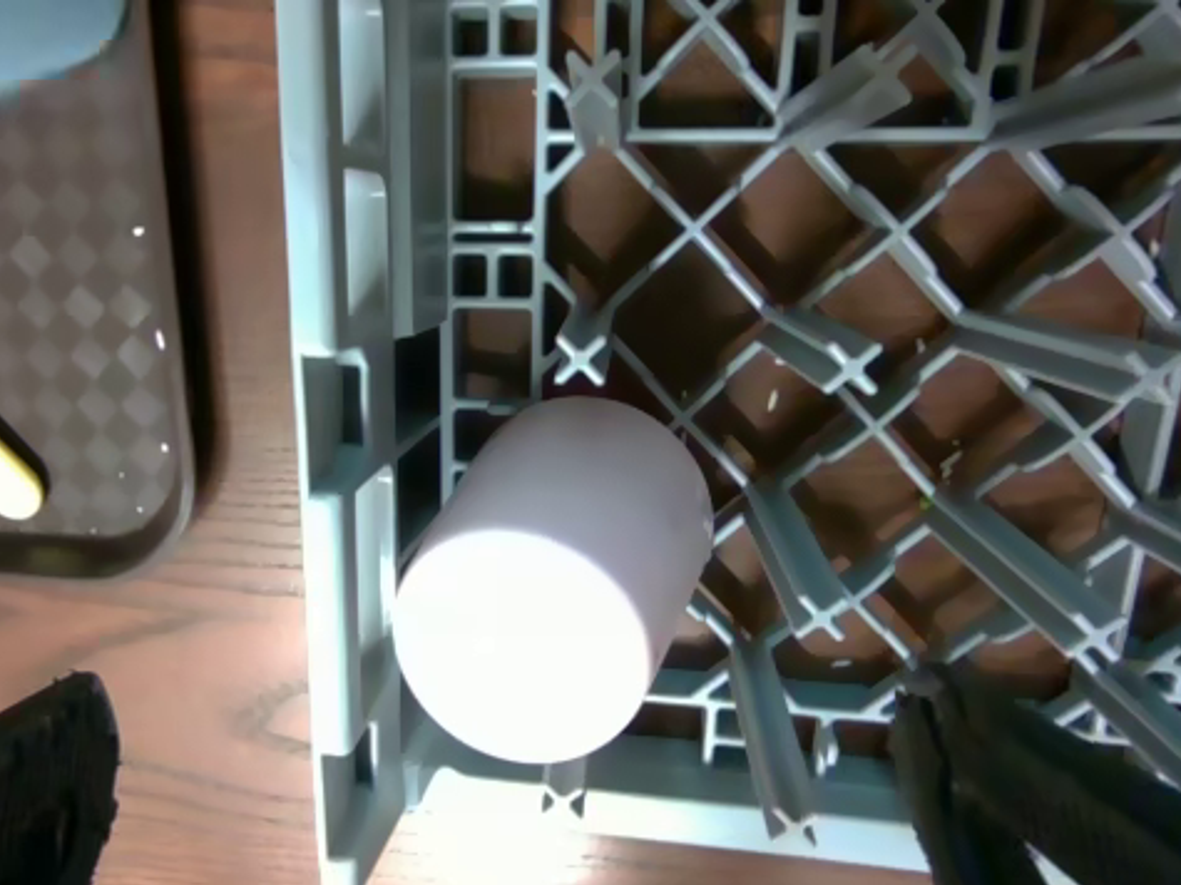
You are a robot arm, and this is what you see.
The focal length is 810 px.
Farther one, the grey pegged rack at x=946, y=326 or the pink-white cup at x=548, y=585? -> the grey pegged rack
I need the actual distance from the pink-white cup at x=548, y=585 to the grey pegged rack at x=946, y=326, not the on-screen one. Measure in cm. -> ~15.1 centimeters
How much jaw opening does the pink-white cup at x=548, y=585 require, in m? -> ~0.058 meters
